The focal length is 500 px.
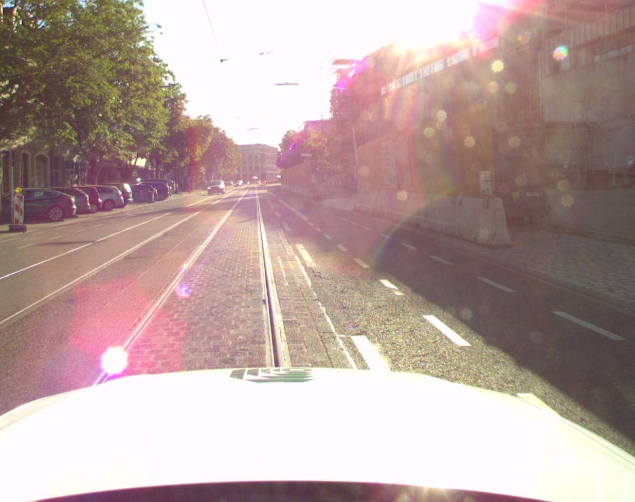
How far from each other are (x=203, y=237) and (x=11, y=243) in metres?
5.31

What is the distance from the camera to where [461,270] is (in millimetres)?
8133

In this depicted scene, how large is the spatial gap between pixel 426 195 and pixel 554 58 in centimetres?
3134

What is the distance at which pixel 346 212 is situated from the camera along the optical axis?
21.6 m

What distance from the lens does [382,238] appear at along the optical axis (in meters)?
12.2

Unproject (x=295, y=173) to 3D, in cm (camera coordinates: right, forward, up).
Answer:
(-267, 5477, 852)

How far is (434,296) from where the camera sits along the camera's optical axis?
6.50 metres

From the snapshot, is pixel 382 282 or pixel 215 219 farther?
pixel 215 219

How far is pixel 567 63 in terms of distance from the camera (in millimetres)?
38119

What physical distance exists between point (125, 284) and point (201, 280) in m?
1.13

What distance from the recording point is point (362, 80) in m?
76.2

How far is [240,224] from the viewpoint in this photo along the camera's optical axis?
53.6 feet

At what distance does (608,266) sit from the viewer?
831 cm

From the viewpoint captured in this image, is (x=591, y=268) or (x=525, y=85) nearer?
(x=591, y=268)

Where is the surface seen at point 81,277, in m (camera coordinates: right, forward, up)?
(-3.91, 7.96, -0.43)

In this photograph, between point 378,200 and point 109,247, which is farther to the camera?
point 378,200

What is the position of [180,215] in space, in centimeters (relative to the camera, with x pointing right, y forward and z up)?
(-610, 2140, 154)

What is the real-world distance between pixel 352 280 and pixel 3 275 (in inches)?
236

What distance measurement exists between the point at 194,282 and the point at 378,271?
2.86 metres

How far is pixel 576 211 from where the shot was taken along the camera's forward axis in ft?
52.0

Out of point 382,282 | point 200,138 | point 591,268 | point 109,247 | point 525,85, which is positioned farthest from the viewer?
point 200,138

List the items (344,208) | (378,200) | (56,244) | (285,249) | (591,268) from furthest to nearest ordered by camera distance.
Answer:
(344,208), (378,200), (56,244), (285,249), (591,268)

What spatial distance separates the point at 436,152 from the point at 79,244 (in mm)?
9672
